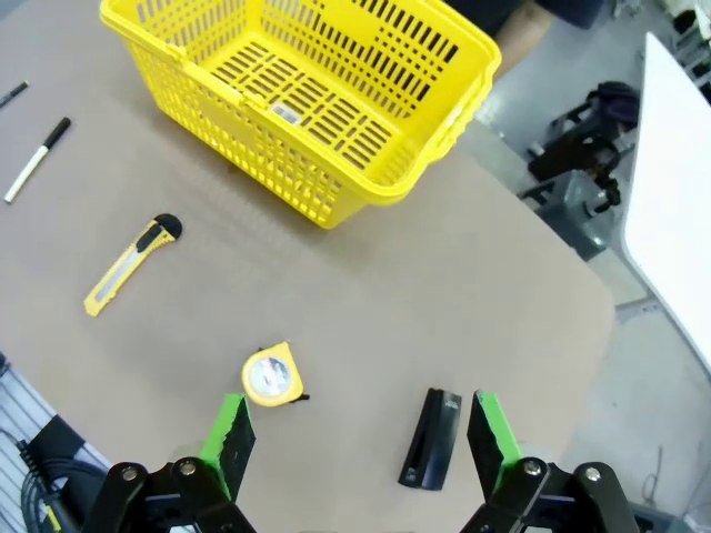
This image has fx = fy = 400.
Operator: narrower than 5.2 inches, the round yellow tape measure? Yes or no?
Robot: Yes.
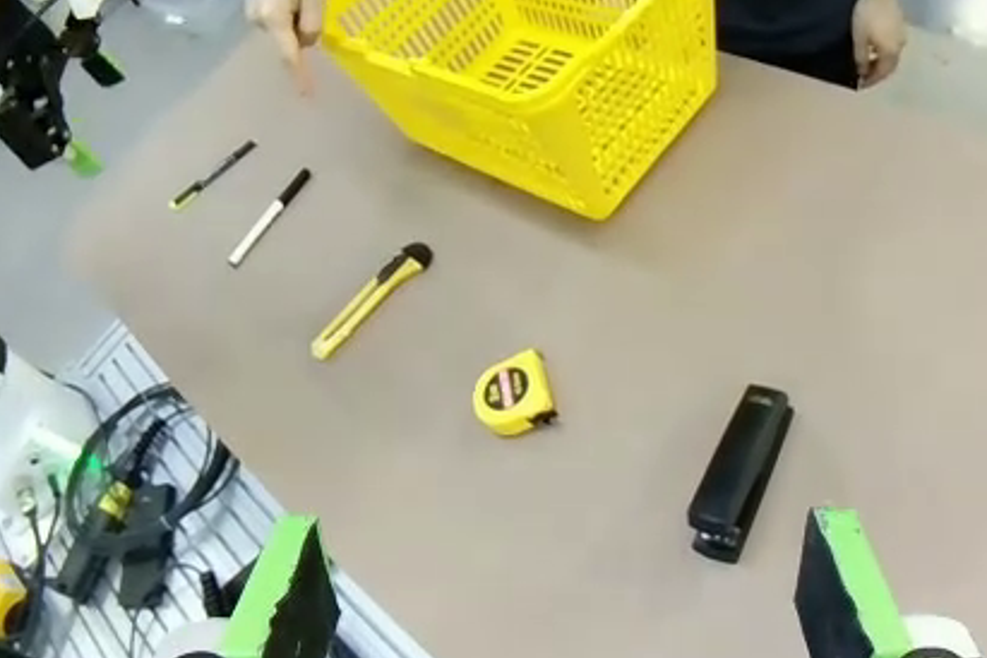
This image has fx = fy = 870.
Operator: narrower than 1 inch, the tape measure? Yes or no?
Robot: No.
